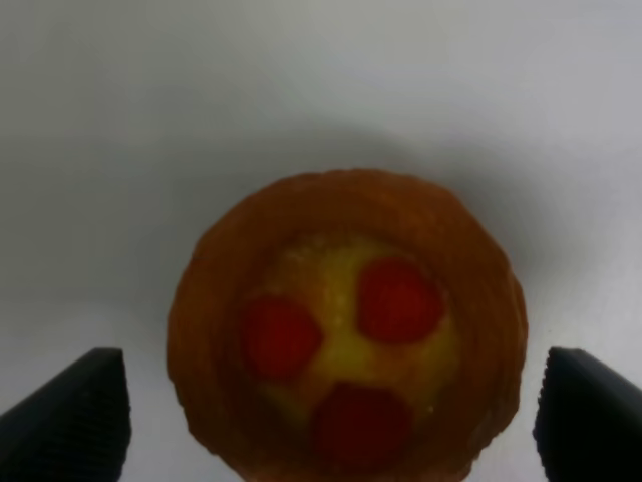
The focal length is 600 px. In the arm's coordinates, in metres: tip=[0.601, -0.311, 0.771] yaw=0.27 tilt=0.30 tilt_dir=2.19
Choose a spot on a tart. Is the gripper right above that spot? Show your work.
Tart: pixel (345, 326)
Spot straight below the gripper: (342, 399)
Offset right in the image ≈ 0.001 m
Offset up in the image ≈ 0.014 m
Image right, in the arm's axes = (cos(yaw), sin(yaw)) = (cos(0.27), sin(0.27)) = (0.964, 0.267)
Image up, in the arm's axes = (-sin(yaw), cos(yaw)) = (-0.267, 0.964)
Move = offset right × image right + offset up × image up = 0.001 × (0.964, 0.267) + 0.014 × (-0.267, 0.964) = (-0.003, 0.014) m
Goal = tip + move = (0.601, -0.311) + (-0.003, 0.014) = (0.598, -0.297) m
Distance to move = √((-0.003)² + 0.014²) = 0.014 m
Lined up (within 0.02 m)? 0.014 < 0.02, so yes
